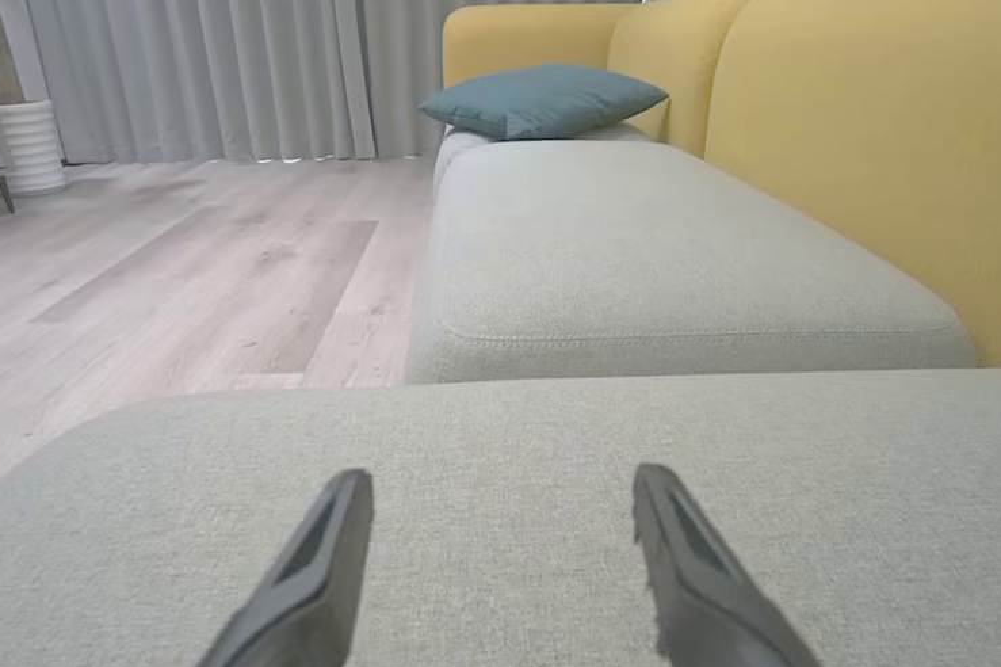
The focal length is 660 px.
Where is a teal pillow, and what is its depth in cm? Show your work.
Position in the image: (549, 100)
Edge pixels: (426, 113), (663, 91)
Span in pixels = √((663 − 426)² + (113 − 91)²) = 238 px
Real span ≈ 61.9 cm
Distance from the camera = focal length × real span ÷ span in pixels = 660 × 61.9 ÷ 238 = 171.7 cm
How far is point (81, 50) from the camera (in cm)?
324.6
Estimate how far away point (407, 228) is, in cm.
223.6
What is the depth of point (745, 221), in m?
0.825
